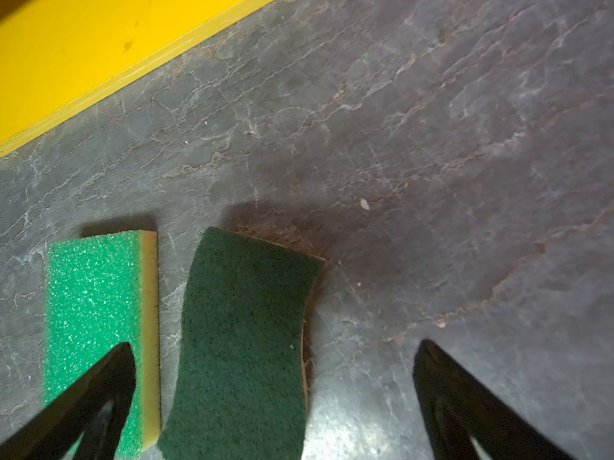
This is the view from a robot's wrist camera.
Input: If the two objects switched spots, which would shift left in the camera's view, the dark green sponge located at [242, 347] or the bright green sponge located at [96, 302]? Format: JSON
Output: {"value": "the dark green sponge"}
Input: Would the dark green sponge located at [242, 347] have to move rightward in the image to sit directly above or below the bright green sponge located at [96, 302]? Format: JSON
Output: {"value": "no"}
